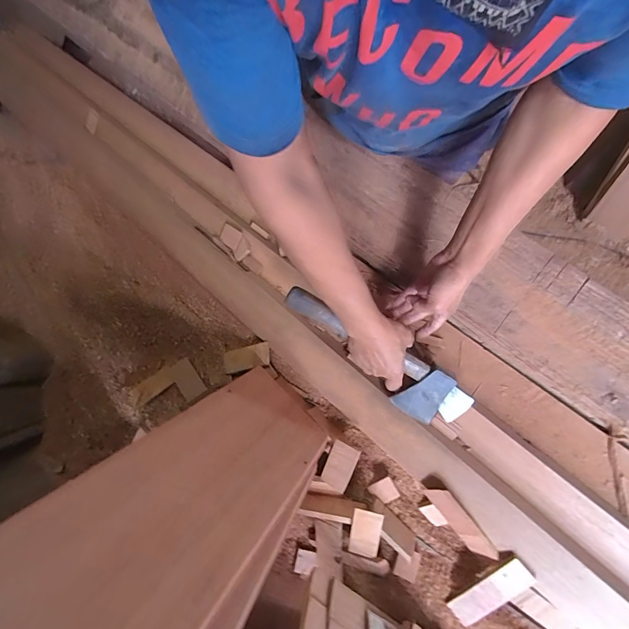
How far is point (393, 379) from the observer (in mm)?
569

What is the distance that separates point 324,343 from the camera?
704 millimetres

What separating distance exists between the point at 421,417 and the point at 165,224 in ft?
2.340

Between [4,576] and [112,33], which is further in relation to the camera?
[112,33]

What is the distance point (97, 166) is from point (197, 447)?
0.825 m

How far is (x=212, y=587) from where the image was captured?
0.374 meters

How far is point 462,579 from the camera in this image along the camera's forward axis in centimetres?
65.0

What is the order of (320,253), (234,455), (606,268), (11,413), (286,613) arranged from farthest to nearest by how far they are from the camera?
1. (606,268)
2. (11,413)
3. (286,613)
4. (234,455)
5. (320,253)

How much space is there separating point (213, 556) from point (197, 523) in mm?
39

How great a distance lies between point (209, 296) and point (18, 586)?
588 millimetres

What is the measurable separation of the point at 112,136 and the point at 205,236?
387 mm

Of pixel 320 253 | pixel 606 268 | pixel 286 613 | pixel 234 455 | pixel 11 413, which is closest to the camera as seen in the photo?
pixel 320 253

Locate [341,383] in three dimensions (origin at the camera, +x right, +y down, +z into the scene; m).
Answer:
(0.051, 0.132, 0.692)

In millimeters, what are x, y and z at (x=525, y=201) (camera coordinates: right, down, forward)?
(261, -140, 447)

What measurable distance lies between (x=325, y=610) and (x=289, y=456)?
21.8 centimetres

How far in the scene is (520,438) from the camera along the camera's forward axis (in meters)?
0.624

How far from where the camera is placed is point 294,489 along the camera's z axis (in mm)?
549

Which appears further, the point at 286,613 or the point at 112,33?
the point at 112,33

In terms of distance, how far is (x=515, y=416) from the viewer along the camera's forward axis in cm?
63.5

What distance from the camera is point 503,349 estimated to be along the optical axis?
646 millimetres

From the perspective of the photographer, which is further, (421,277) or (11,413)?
(11,413)

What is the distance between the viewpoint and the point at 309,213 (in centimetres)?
41.0

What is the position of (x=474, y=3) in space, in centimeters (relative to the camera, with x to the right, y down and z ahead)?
(9.2, -17.9, 20.9)
